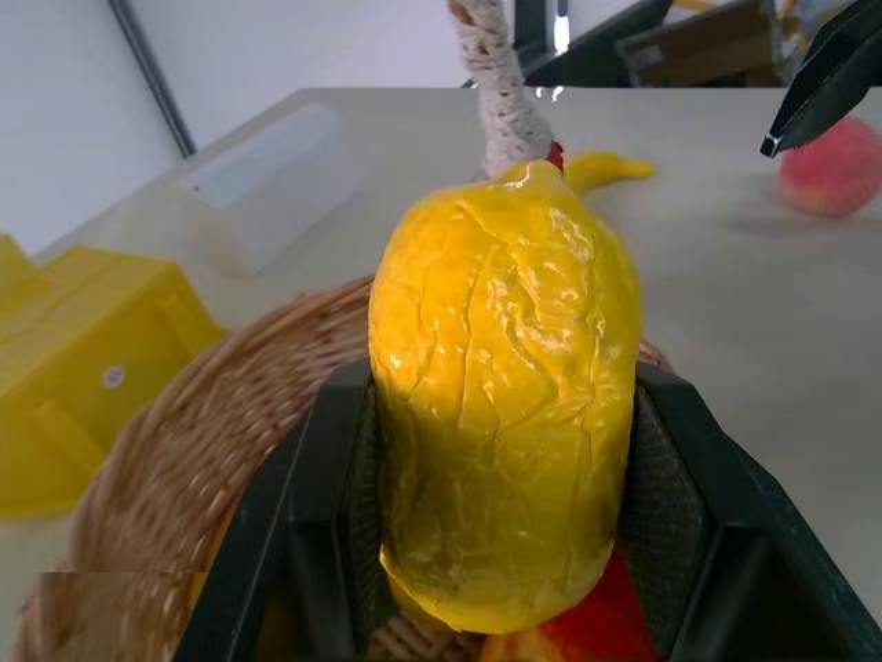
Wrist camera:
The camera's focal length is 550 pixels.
Question: the lumpy yellow fruit at x=503, y=327, width
Measure in centimeters.
Answer: Approximately 3.7 centimetres.

Question: Determine the length of the lumpy yellow fruit at x=503, y=327. Measure in centimeters.
Answer: Approximately 7.4 centimetres.

